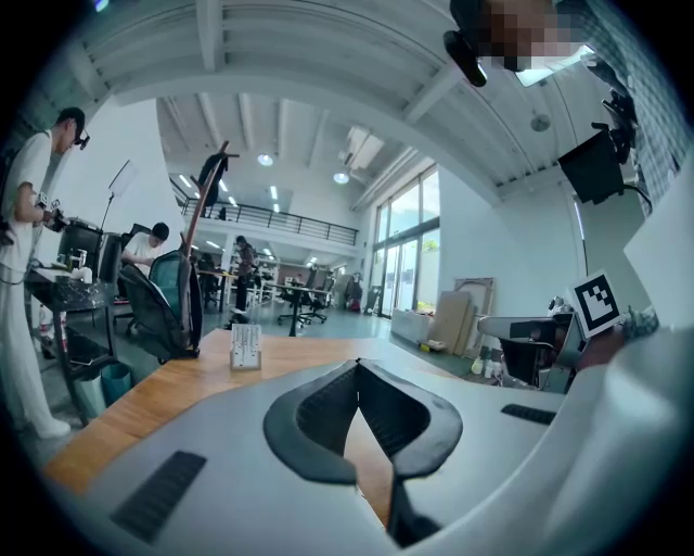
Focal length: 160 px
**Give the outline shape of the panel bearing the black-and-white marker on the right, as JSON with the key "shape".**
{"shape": "square"}

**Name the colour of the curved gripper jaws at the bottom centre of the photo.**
Black

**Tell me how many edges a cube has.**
12 edges

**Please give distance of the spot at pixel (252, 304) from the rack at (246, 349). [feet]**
12.4 ft.

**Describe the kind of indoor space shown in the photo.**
A large, high-ceilinged workshop or open office

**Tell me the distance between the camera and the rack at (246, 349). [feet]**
1.5 ft.

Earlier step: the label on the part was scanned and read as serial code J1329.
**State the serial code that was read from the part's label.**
The serial code read from the label was J1329.

